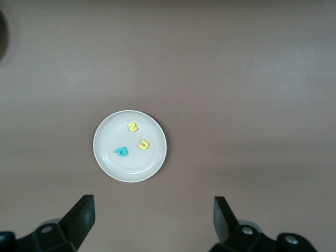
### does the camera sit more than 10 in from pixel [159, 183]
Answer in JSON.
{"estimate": true}

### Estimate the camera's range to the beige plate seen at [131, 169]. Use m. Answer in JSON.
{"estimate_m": 0.571}

